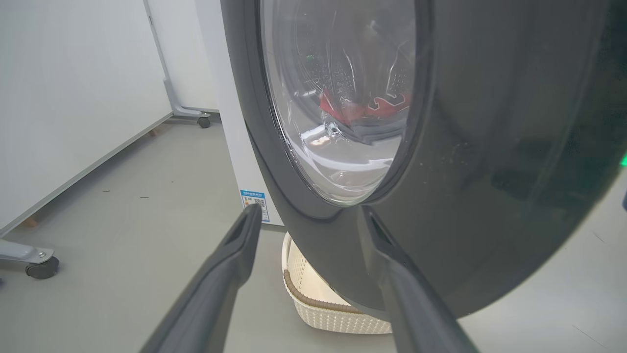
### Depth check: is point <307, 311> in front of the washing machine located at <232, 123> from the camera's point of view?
Yes.

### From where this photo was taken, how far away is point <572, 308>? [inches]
19.5 in.

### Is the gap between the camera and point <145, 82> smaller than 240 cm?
Yes.

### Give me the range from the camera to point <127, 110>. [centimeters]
Roughly 94.4 cm from the viewpoint.

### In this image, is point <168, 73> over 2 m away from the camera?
No.

